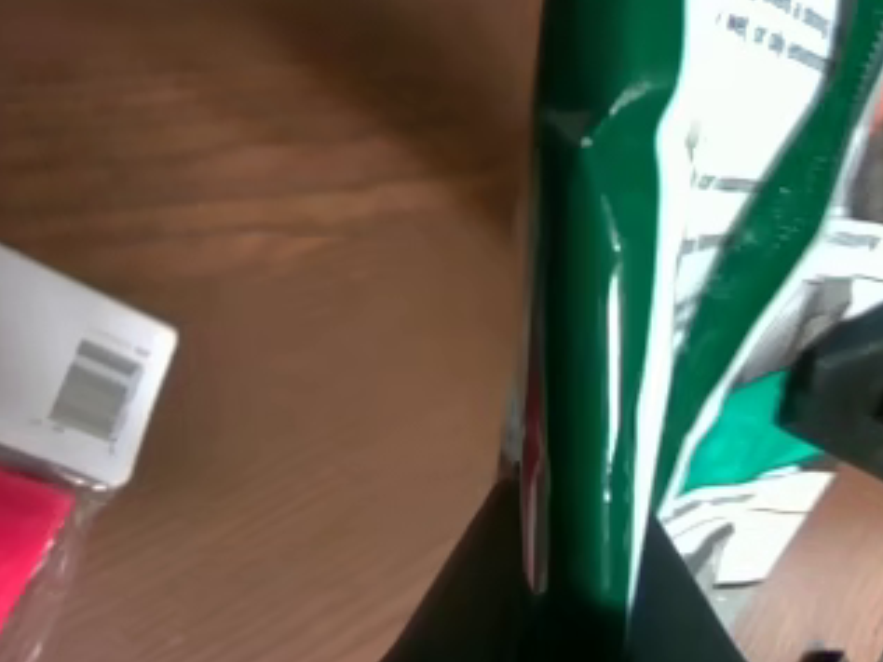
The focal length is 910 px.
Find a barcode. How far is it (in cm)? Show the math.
Pixel: (104, 372)
Endpoints: (80, 427), (110, 352)
Size in pixels = sqrt((110 - 80)**2 + (427 - 352)**2) = 81 px
Physical size ~ 2.9 cm
Distance from the camera = focal length * physical size / size in pixels = 910 * 2.9 / 81 = 32.6 cm
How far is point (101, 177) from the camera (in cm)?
37.2
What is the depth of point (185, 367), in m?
0.366
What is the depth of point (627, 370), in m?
0.070
